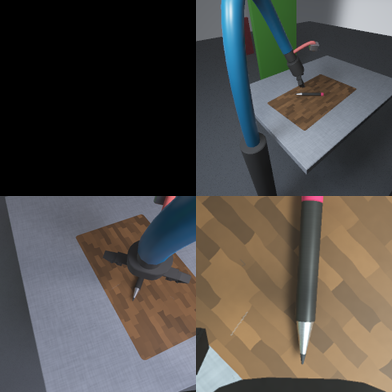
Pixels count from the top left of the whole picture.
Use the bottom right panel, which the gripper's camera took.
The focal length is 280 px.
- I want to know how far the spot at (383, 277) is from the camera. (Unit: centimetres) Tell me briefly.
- The camera is 23 cm from the spot at (383, 277).
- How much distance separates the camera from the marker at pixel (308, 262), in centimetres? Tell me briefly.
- Roughly 22 cm from the viewpoint.
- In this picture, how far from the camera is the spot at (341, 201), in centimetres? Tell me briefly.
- Looks like 23 cm.
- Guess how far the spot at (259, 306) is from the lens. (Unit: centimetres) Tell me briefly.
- 24 cm, roughly.
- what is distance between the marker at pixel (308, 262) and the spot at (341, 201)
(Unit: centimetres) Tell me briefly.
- About 6 cm, straight-line.
